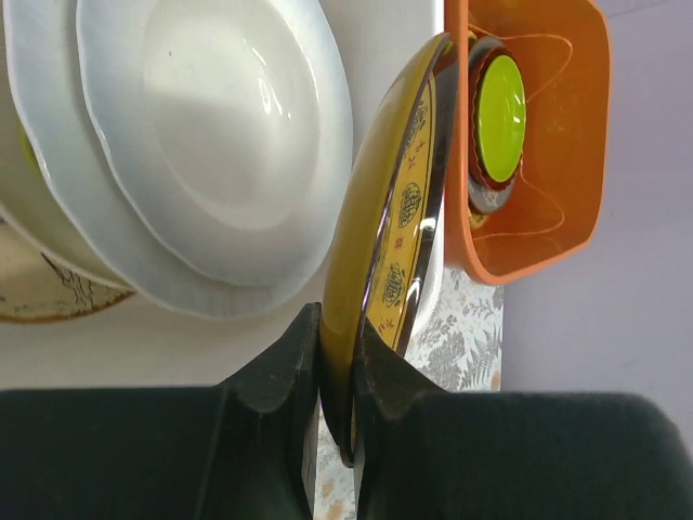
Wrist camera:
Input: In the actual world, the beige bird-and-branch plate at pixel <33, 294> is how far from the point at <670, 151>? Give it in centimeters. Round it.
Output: approximately 78 cm
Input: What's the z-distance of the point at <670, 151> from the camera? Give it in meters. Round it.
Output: approximately 0.61 m
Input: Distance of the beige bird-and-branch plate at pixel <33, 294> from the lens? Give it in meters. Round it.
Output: approximately 0.22 m
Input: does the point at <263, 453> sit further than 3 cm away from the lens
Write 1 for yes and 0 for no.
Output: 1
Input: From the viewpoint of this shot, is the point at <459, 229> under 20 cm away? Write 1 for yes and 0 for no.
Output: 0
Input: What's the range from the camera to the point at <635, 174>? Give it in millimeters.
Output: approximately 647 mm
